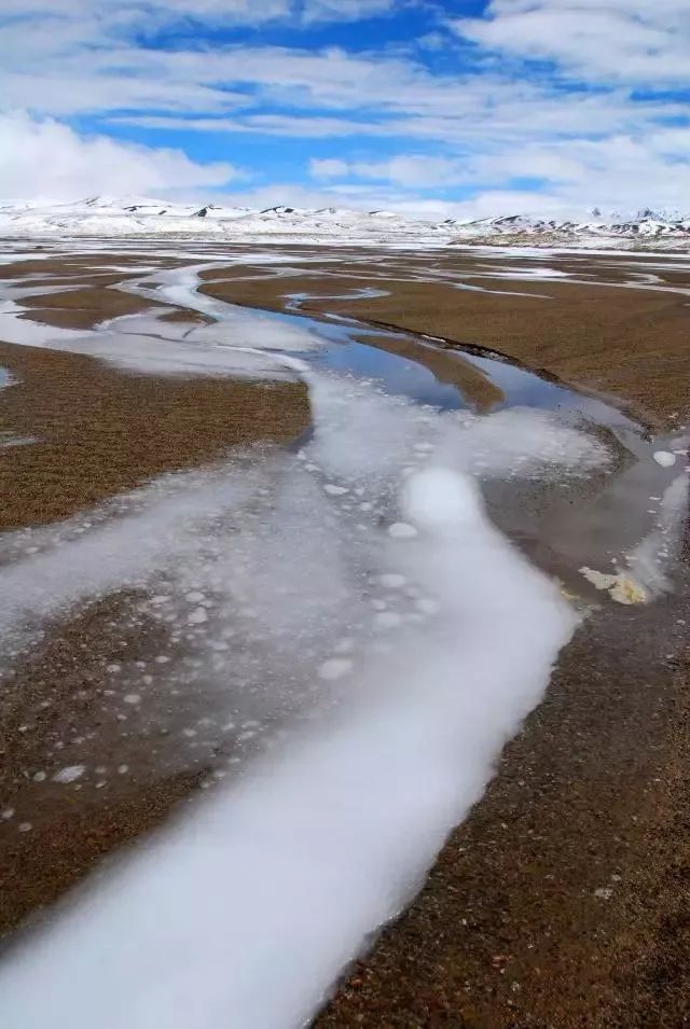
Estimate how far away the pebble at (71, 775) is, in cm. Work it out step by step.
Endpoints: (54, 780), (85, 768)
True span: about 19.6 cm
Apparent span = sqrt((85 - 54)^2 + (780 - 768)^2) = 33 px
Focal length: about 690 px
Distance = focal length * true span / apparent span = 690 * 19.6 / 33 = 409.8 cm
